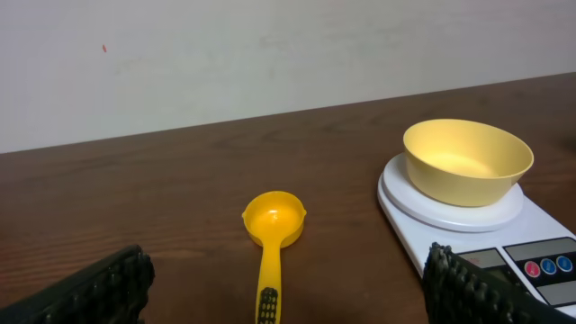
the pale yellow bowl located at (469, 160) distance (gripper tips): 320 mm
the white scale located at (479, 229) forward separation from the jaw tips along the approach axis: 147 mm
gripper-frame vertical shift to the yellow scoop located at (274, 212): 126 mm down
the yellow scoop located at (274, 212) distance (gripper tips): 240 mm
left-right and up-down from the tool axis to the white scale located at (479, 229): 178 mm right and 105 mm down
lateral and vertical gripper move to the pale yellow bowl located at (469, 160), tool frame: 207 mm right and 74 mm down
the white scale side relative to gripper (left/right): right
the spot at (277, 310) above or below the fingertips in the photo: below
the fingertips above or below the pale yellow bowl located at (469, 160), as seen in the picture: below
